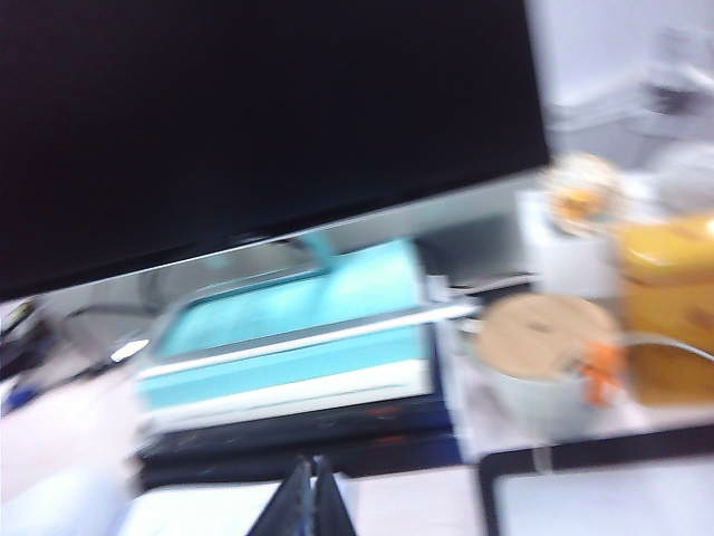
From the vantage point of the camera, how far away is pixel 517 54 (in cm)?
35.9

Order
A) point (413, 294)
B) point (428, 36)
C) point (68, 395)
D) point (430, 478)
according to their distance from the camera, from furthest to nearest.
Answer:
point (68, 395) > point (413, 294) > point (430, 478) > point (428, 36)

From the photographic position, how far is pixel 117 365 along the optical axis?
68.1 centimetres

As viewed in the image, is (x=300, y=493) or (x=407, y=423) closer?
(x=300, y=493)

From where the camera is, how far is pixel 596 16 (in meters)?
0.49

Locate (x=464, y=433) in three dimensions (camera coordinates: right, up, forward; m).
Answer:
(0.079, -0.131, 0.397)

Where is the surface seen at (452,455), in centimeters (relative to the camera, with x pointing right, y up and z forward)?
(7.0, -14.7, 39.8)

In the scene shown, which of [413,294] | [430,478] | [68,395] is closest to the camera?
[430,478]

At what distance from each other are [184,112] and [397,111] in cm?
16.2

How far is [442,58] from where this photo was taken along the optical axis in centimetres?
36.2

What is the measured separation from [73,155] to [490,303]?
1.409 ft

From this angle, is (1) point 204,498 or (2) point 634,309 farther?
(1) point 204,498

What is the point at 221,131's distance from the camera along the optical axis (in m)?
0.39

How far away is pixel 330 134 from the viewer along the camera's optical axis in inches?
15.49

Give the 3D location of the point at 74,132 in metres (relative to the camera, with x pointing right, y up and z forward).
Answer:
(-0.226, 0.105, 0.398)

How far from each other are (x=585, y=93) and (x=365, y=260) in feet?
0.93

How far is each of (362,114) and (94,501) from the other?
14.65 inches

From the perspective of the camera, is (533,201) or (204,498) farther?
(533,201)

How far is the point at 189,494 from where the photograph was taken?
1.384 feet

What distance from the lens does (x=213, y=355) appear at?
17.49 inches

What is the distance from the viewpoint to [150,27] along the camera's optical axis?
355 mm

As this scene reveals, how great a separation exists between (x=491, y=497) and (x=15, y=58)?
0.47 m

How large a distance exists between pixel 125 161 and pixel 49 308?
15.00 inches
